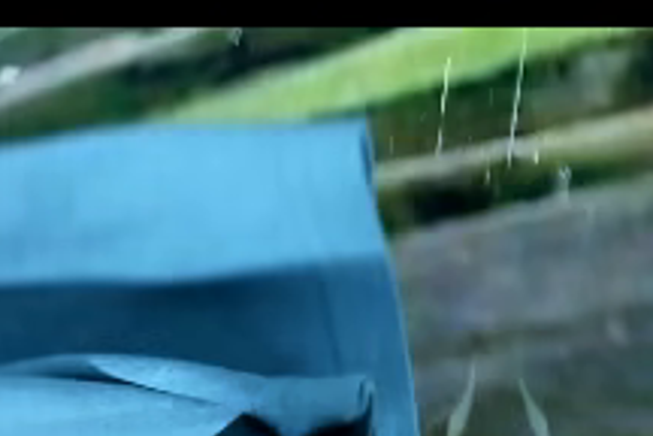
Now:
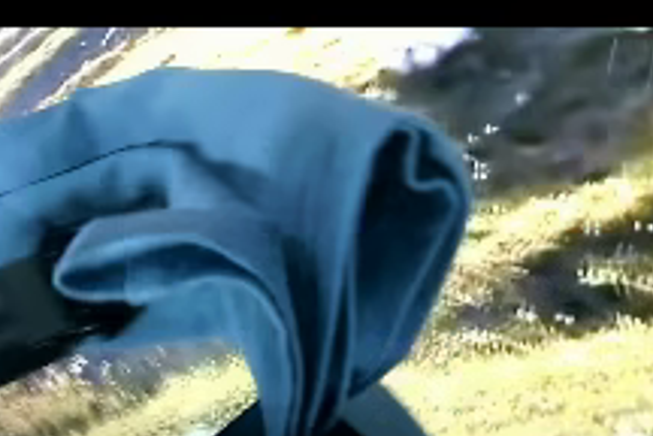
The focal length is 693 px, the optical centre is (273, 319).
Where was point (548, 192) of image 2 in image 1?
out of view
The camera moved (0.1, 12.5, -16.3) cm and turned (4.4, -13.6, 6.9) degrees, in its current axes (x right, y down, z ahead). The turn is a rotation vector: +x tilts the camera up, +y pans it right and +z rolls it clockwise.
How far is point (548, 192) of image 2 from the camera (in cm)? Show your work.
Same point in image 1: out of view, so can't triangulate
Estimated depth ≈ 37.7 cm
